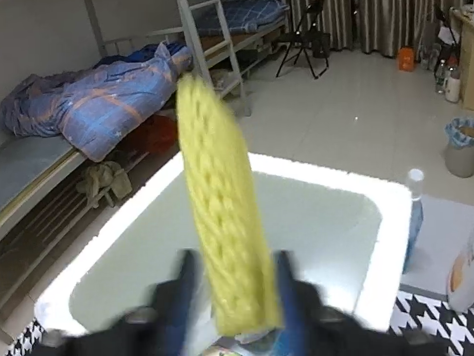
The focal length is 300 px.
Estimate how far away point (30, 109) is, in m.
1.453
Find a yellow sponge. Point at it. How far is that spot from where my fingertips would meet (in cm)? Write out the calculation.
Where the fingertips would meet: pixel (237, 264), depth ≈ 12.9 cm
Yellow sponge: pixel (219, 178), depth ≈ 11.9 cm
Forward = object depth - fingertip depth = 11.9 - 12.9 = -1.0 cm
Right of the fingertips ≈ -0.7 cm
Down from the fingertips ≈ -3.8 cm
Distance = sqrt(forward^2 + right^2 + down^2) = sqrt((-1.0)^2 + (-0.7)^2 + (-3.8)^2) = 4.0 cm
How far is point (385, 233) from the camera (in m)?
0.144
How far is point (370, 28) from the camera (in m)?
2.916
